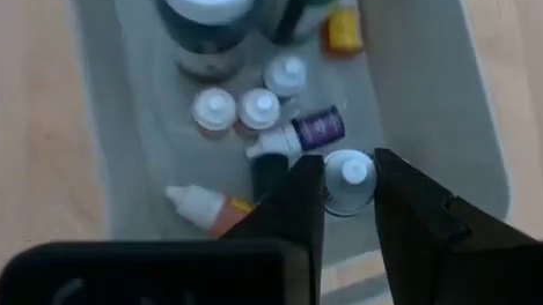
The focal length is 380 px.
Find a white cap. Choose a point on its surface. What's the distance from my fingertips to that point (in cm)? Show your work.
Where the fingertips would meet: pixel (347, 164), depth ≈ 10.9 cm
White cap: pixel (214, 105), depth ≈ 17.6 cm
Ahead = object depth - fingertip depth = 17.6 - 10.9 = 6.7 cm
Right of the fingertips ≈ -5.6 cm
Down from the fingertips ≈ -1.6 cm
Straight-line distance = √(ahead² + right² + down²) = √(6.7² + (-5.6)² + (-1.6)²) = 8.9 cm
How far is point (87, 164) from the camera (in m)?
0.175
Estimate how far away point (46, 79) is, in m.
0.176
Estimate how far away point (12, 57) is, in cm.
17.4
